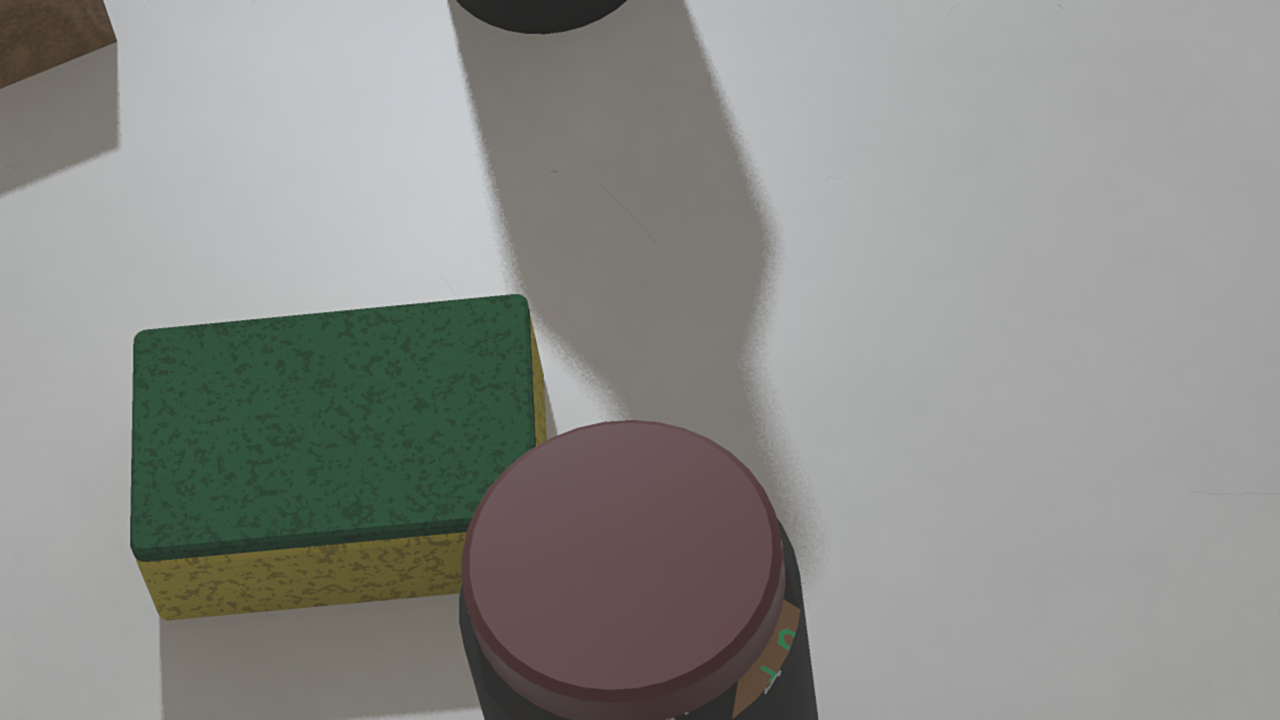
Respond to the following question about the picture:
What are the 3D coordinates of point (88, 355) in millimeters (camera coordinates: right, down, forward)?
(-143, -1, 1039)

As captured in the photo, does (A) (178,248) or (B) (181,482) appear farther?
(A) (178,248)

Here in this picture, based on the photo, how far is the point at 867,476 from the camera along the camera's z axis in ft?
3.274

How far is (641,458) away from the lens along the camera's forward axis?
0.862 metres

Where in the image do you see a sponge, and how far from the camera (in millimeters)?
(324, 451), 974 millimeters

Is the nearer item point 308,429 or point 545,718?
point 545,718

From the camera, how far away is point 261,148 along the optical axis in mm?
1069

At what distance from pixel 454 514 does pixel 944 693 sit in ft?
0.411

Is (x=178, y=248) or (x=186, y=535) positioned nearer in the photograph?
(x=186, y=535)

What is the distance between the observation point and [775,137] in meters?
1.055

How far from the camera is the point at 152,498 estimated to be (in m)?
0.971

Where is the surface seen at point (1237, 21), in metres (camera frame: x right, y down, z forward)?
(0.158, -0.089, 1.060)

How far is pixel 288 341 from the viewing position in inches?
39.03

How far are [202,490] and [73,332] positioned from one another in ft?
0.302

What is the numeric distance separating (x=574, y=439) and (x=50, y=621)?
19.3cm

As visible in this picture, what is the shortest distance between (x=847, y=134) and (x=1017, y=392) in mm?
91

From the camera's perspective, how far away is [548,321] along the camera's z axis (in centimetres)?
103.1

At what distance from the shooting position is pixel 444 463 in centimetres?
96.9
